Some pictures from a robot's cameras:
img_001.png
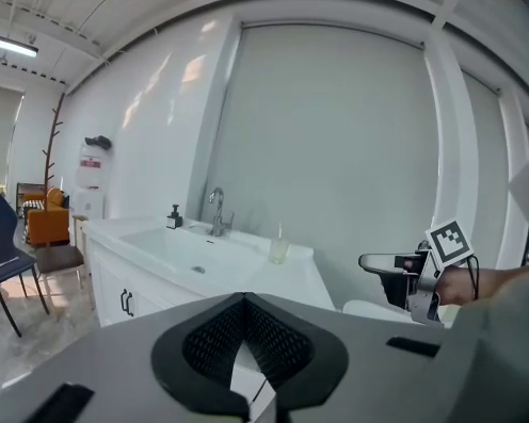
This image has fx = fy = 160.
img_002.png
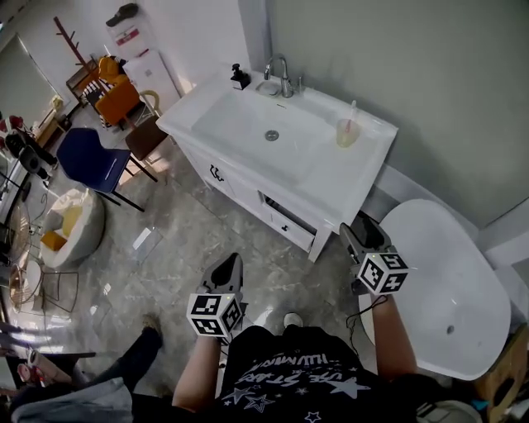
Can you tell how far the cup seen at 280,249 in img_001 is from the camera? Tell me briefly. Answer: Looks like 0.675m.
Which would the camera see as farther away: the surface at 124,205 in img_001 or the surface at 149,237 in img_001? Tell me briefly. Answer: The surface at 124,205 in img_001 is the farther one.
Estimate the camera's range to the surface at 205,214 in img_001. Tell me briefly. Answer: Roughly 1.076m.
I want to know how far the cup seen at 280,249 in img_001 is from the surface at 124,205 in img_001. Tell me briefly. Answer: That's roughly 1.333m.
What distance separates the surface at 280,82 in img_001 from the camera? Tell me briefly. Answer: Somewhere near 0.970m.
